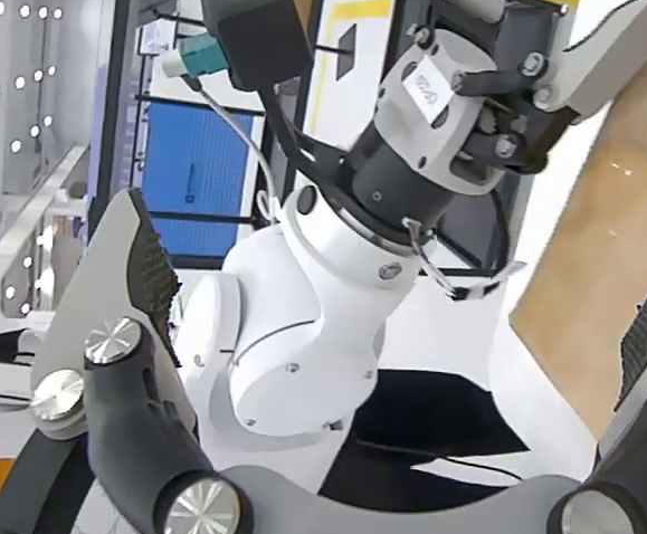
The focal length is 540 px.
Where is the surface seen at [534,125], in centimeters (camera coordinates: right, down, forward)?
(7.5, -5.1, 18.8)

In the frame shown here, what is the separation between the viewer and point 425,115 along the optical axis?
22.0cm

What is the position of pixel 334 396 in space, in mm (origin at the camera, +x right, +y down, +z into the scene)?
(4, 68, 313)

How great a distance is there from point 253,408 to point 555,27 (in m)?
0.23

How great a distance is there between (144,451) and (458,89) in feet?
0.56

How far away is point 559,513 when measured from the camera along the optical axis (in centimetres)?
6.1

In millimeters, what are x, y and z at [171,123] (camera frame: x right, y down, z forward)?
(-752, -684, 2653)

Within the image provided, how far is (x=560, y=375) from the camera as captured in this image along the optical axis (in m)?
0.22

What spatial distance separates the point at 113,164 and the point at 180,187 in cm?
179.4

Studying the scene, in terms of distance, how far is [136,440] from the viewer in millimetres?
80

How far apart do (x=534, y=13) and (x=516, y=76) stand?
0.03 m

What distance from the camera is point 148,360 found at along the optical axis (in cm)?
9.2

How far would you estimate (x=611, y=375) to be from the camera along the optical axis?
0.630 ft

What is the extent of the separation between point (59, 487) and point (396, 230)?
18.1cm

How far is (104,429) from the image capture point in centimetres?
8.2

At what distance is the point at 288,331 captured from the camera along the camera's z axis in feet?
0.94

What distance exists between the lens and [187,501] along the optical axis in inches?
2.68
